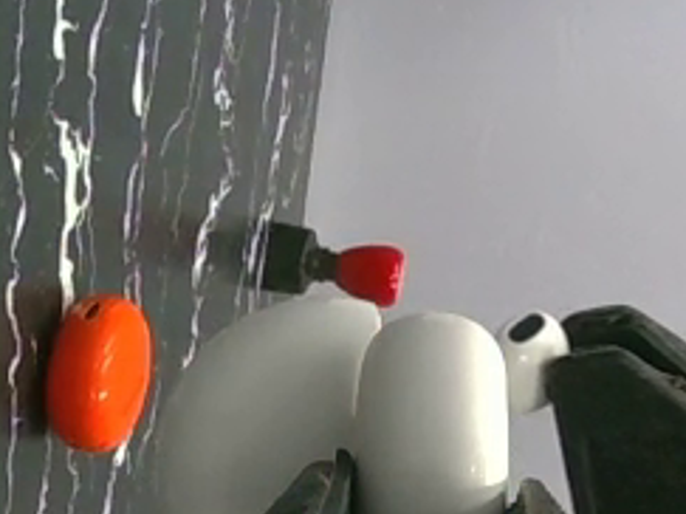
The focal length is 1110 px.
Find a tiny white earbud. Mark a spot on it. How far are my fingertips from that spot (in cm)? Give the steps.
Where the fingertips would meet: pixel (426, 493), depth: about 14.9 cm
Tiny white earbud: pixel (532, 343), depth: about 16.8 cm
Forward = object depth - fingertip depth = 16.8 - 14.9 = 1.9 cm
Right of the fingertips: about 1.6 cm
Down from the fingertips: about -2.0 cm
Straight-line distance = sqrt(forward^2 + right^2 + down^2) = sqrt(1.9^2 + 1.6^2 + (-2.0)^2) = 3.2 cm
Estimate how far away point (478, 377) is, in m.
0.142
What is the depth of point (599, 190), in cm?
75.0
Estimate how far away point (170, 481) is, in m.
0.159
